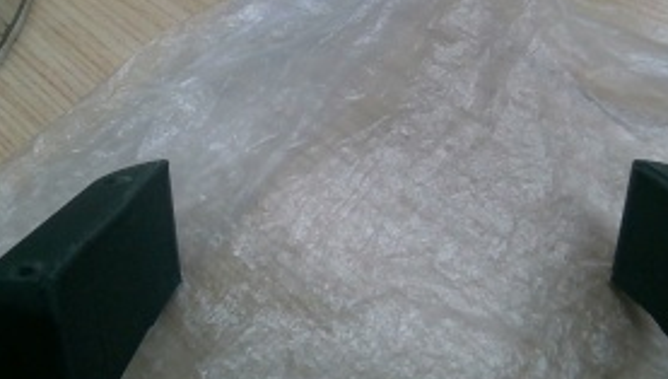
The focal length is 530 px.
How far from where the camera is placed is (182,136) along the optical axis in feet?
0.378

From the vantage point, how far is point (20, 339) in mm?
59

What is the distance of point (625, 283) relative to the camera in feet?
0.299

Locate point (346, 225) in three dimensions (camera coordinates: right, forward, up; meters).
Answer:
(0.002, 0.105, -0.007)

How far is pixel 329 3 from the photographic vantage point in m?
0.130

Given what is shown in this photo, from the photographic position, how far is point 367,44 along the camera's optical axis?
124 mm

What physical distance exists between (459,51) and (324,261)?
6.0 cm

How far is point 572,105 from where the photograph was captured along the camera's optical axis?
0.376 ft

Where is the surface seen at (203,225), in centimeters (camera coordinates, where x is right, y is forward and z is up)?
(-2.6, 10.6, -0.7)

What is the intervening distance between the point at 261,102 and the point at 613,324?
8.4 cm

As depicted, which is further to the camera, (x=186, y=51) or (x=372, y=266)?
(x=186, y=51)

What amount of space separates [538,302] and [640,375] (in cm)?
2.0

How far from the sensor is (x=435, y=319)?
0.318ft

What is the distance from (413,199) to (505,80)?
1.47 inches

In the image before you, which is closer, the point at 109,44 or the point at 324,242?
the point at 324,242

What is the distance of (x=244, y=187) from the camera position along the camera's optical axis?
11.0 centimetres
